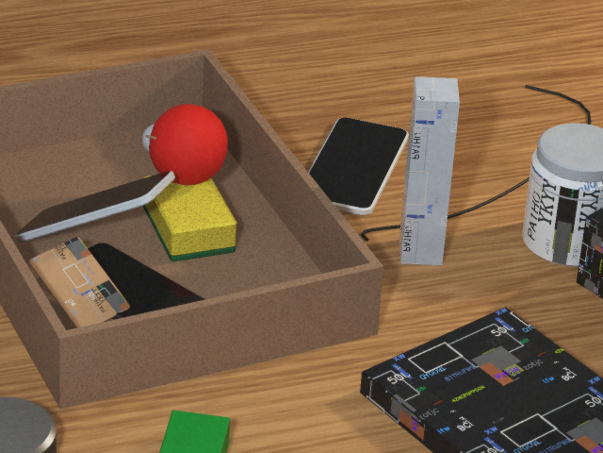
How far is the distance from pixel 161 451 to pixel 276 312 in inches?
7.55

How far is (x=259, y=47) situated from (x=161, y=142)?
0.364 meters

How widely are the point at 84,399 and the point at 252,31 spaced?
2.179 feet

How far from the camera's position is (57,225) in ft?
6.951

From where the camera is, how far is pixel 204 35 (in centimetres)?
250.6

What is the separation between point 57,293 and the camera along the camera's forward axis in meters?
2.066

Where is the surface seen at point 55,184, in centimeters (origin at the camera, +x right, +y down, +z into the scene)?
(-23.8, -4.1, 224.6)

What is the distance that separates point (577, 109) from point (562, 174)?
30.6cm

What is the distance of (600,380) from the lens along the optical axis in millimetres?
2004

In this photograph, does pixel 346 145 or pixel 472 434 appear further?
pixel 346 145

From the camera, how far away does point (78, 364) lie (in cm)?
195.1

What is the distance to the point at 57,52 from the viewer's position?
2460mm

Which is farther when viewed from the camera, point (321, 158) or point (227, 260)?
point (321, 158)

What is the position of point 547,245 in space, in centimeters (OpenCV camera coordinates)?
(23.0, 1.8, 217.2)

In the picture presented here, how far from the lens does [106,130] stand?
2.324 meters

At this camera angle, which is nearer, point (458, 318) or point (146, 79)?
point (458, 318)

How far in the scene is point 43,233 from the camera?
83.74 inches
